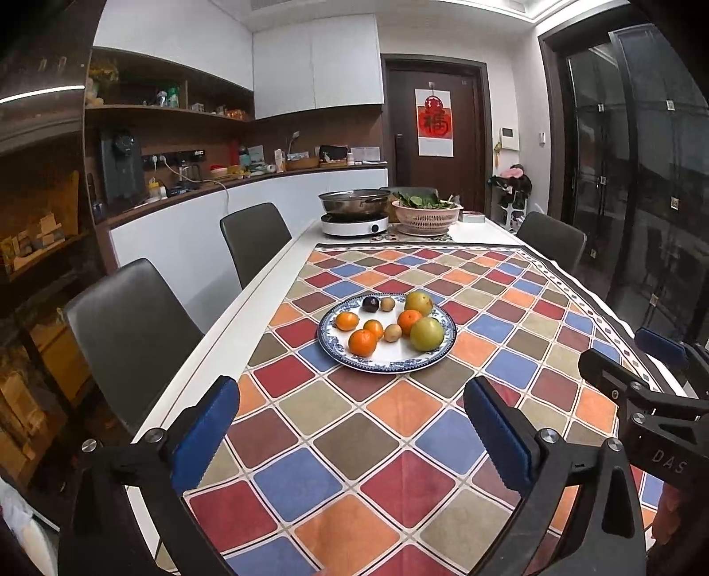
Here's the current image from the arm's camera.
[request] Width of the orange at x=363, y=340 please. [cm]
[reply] 3.9 cm
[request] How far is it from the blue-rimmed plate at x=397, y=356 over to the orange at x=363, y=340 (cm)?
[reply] 5.6 cm
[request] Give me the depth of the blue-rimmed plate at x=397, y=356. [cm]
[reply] 37.7 cm
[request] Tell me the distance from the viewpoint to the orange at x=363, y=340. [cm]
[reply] 37.0 cm
